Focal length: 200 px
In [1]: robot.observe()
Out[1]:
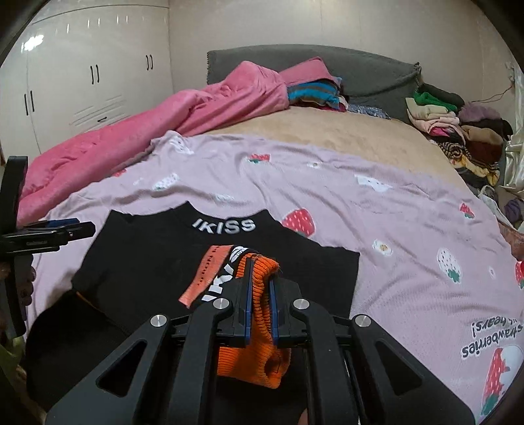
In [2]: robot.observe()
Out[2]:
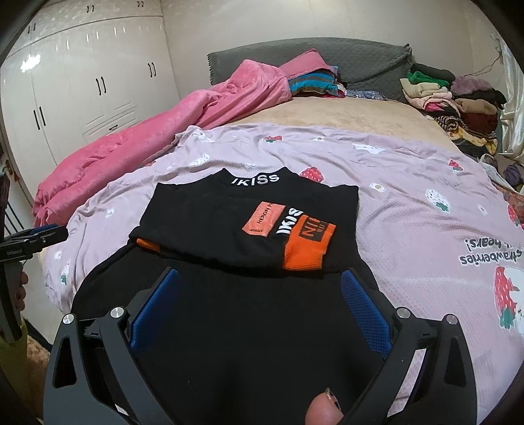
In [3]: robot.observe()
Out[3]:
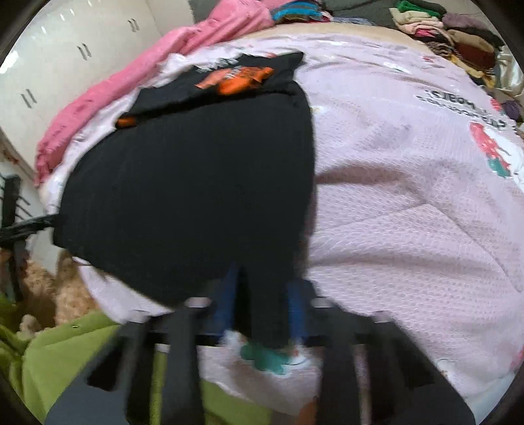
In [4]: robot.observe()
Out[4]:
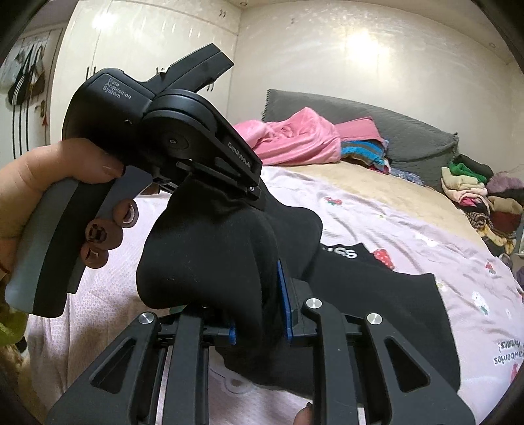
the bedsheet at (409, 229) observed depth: 44.4 cm.
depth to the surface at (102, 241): 8.3 cm.
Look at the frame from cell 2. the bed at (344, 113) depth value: 89.9 cm.
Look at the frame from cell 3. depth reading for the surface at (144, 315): 6.6 cm.
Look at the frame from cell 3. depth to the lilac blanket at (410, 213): 10.9 cm.
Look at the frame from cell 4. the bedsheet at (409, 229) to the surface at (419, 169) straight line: 151.4 cm.
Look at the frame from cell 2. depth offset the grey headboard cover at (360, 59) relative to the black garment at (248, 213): 95.0 cm.
